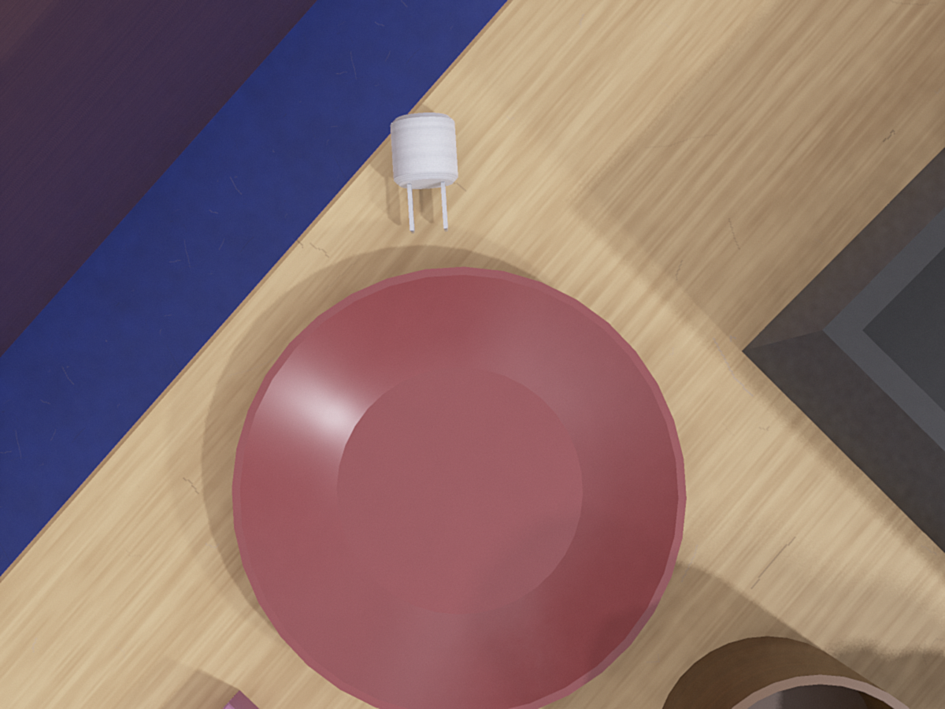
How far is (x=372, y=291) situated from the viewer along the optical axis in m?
0.493

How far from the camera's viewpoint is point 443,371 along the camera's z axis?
51.2 cm

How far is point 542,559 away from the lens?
509 mm

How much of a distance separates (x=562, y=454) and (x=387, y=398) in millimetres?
70

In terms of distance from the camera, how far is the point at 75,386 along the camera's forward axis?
54.08 inches

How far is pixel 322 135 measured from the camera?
1.386m

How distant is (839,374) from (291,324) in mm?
209

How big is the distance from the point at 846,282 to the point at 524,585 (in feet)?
0.550

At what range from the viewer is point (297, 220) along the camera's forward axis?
1.382 meters

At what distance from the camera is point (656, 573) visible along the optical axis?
48.9 cm

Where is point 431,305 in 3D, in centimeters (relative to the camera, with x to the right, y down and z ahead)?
(-1.5, -1.8, 50.0)

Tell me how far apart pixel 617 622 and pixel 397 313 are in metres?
0.140

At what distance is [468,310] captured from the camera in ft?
1.645

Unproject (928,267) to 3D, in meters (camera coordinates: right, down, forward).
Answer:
(0.175, -0.034, 0.515)

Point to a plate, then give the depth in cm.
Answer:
(459,492), 51.0 cm
